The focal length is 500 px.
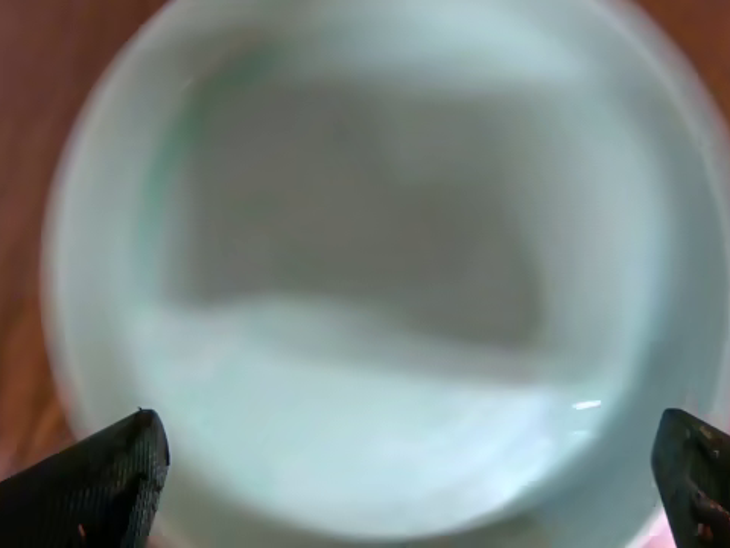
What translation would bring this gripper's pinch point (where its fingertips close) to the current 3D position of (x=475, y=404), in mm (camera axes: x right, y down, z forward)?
(26, 4, 50)

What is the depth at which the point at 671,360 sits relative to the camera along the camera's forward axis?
0.13 m

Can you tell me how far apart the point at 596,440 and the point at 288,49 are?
0.482 feet

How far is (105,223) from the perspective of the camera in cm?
16.2

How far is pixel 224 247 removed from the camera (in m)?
0.16

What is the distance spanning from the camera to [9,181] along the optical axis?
0.18 metres

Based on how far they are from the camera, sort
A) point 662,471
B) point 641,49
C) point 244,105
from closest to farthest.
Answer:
point 662,471 < point 641,49 < point 244,105

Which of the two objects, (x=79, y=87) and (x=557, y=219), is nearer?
(x=557, y=219)

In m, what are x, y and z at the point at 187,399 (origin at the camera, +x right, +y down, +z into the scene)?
(-0.058, 0.041, 0.167)

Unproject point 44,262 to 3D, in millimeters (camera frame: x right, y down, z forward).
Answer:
(-114, -4, 184)

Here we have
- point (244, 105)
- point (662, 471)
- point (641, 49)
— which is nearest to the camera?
point (662, 471)

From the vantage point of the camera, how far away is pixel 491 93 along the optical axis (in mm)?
139

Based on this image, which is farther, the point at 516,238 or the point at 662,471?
the point at 516,238

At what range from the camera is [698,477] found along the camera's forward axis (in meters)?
0.08

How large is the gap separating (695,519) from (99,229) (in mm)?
172

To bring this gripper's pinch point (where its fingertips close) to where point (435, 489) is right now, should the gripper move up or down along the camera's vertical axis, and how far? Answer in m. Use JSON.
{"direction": "down", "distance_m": 0.031}

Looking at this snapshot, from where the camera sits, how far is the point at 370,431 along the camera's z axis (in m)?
0.15

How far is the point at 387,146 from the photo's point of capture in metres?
0.15

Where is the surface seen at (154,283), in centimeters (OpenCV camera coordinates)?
(-6.8, 0.3, 16.6)

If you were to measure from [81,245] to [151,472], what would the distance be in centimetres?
9.5

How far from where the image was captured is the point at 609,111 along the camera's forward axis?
0.13 m

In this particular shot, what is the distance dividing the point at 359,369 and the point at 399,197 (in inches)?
2.12

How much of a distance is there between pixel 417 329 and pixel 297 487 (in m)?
0.07

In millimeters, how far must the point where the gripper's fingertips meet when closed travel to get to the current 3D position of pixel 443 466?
61

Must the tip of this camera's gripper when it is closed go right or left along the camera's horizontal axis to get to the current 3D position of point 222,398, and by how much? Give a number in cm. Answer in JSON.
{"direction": "left", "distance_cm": 5.3}

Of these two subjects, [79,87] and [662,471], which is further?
[79,87]

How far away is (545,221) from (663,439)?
68 mm
